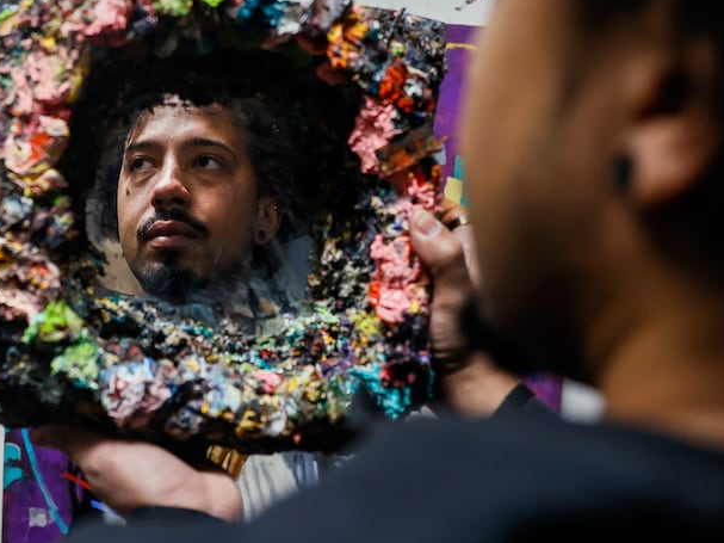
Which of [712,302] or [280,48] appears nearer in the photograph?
[712,302]

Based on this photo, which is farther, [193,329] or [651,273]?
[193,329]

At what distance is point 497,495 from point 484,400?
2.56 feet

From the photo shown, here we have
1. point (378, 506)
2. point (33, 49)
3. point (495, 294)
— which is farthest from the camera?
point (33, 49)

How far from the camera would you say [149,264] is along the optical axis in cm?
116

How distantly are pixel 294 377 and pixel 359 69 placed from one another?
30 cm

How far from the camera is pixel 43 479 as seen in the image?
1.43m

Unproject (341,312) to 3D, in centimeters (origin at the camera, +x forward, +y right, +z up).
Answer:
(113, -2, -4)

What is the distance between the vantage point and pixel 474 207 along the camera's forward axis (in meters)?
0.44

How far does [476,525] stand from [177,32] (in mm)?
836

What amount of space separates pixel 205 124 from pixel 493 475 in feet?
2.89

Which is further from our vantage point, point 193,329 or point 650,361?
point 193,329

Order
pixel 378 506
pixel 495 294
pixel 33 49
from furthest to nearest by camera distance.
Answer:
pixel 33 49
pixel 495 294
pixel 378 506

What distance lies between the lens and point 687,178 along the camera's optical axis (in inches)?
14.1

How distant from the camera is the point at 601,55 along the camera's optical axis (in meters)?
0.37

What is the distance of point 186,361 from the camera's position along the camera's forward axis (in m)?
1.04

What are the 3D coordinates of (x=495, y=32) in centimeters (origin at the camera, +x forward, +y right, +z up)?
(41, 5, 9)

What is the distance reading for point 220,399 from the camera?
1018 mm

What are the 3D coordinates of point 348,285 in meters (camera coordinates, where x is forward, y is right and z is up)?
(1.13, -0.01, -0.01)

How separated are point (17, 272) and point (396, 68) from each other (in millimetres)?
412

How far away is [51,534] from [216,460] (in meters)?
0.48

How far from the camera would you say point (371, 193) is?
3.71ft

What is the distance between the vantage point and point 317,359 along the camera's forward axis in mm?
1096
